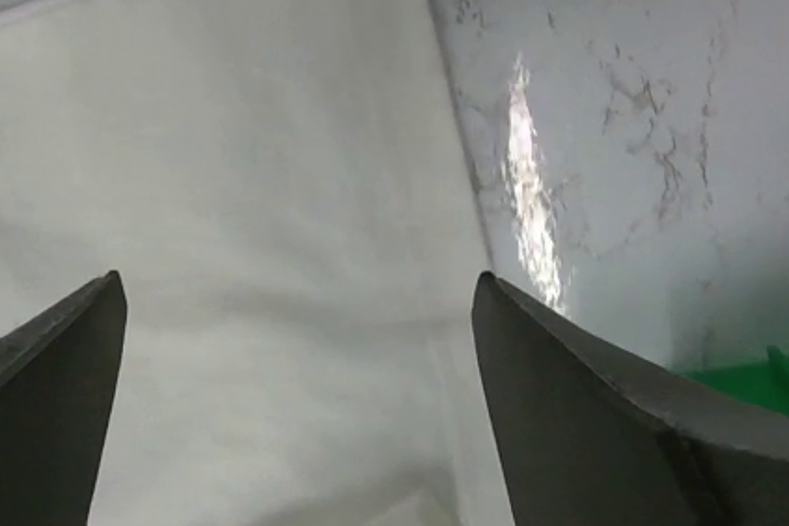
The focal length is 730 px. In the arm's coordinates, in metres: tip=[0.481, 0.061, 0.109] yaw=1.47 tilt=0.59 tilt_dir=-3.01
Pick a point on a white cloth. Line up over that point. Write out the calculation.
White cloth: pixel (221, 122)
Where the gripper would land: (341, 180)
Gap right in the picture ~ -0.039 m
Gap up in the picture ~ 0.019 m
Picture right, in the arm's axes = (cos(yaw), sin(yaw)) = (cos(1.47), sin(1.47)) = (0.101, 0.995)
Picture up, in the arm's axes = (-sin(yaw), cos(yaw)) = (-0.995, 0.101)
Move = gap right * picture right + gap up * picture up = -0.039 * (0.101, 0.995) + 0.019 * (-0.995, 0.101) = (-0.023, -0.037) m
Target = tip + move = (0.481, 0.061) + (-0.023, -0.037) = (0.458, 0.024) m
Distance to move = sqrt((-0.023)**2 + (-0.037)**2) = 0.044 m
Lined up already (within 0.02 m)? 0.044 >= 0.02, so no
